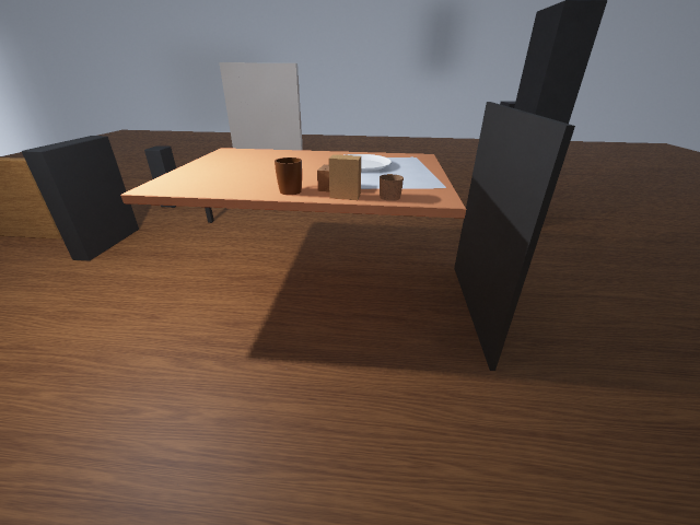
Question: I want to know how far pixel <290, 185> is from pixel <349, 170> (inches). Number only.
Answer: 7.4

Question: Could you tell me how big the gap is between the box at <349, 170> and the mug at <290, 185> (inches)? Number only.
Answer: 3.7

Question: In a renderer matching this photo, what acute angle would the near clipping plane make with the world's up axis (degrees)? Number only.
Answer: 30

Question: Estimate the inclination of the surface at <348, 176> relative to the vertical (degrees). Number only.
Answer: 0

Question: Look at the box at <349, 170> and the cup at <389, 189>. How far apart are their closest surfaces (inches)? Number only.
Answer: 2.1

